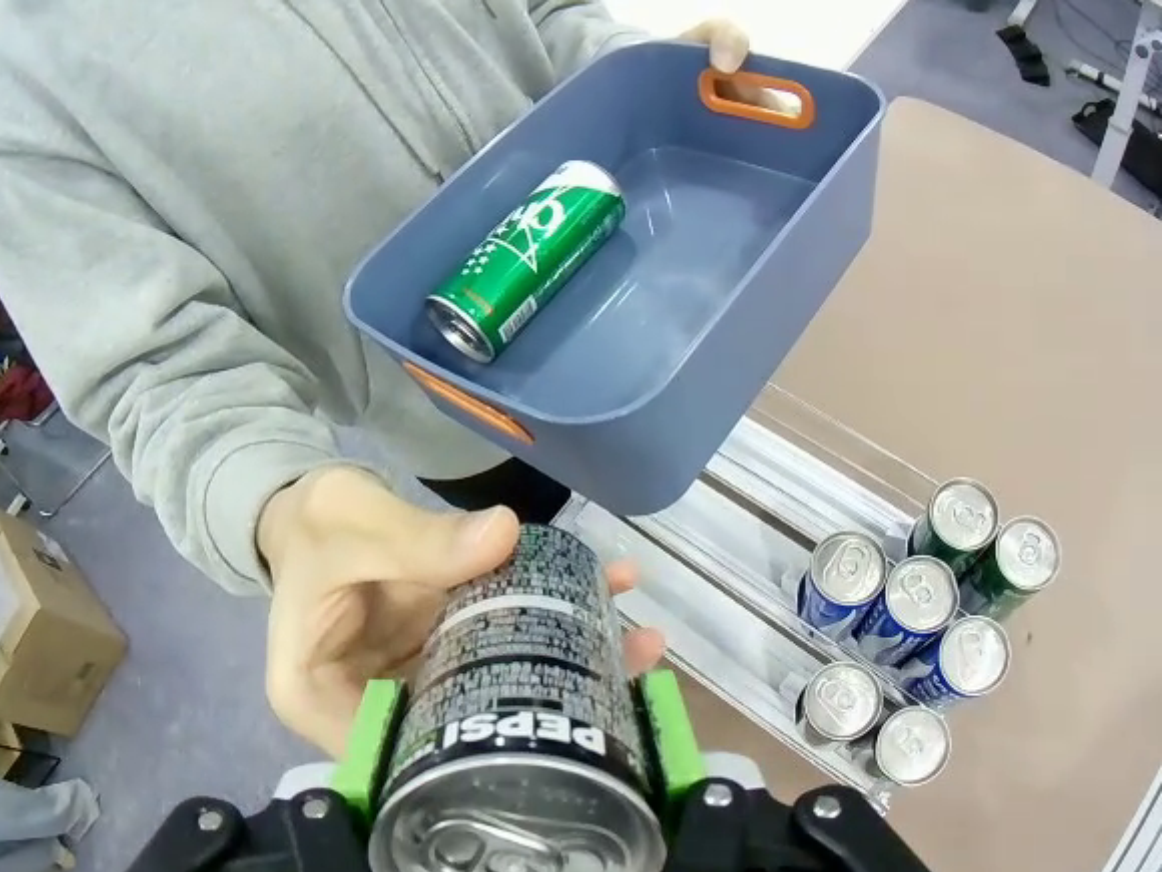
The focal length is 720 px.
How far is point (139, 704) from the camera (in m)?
1.757
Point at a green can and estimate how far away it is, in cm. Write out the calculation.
Location: (527, 259)
Opposite edges: (498, 227), (560, 287)
Size in pixels = √((560 - 498)² + (287 - 227)²) = 86 px
True size ≈ 4.9 cm
Depth = focal length · true size / size in pixels = 720 · 4.9 / 86 = 41.0 cm
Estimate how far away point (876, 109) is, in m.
0.324
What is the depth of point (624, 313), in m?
0.426
